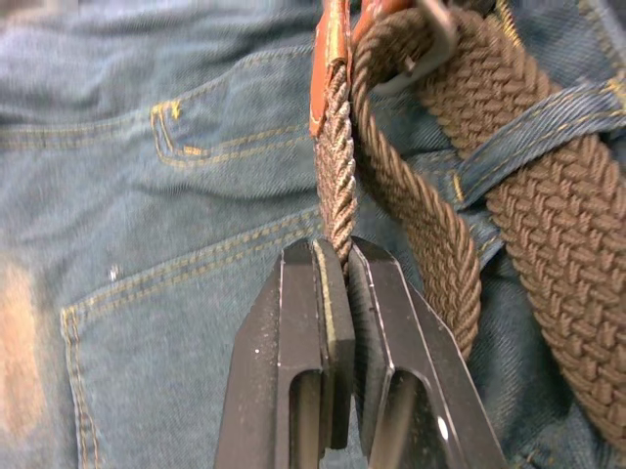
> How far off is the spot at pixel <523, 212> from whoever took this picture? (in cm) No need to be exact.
Approximately 11 cm.
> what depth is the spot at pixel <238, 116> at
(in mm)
Estimated at 169 mm.
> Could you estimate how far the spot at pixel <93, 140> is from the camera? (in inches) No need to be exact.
Approximately 8 in.
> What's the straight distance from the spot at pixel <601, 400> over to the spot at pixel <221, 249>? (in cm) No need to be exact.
I'd say 14 cm.
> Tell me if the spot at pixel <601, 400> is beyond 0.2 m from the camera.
no
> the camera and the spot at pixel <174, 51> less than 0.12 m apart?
no
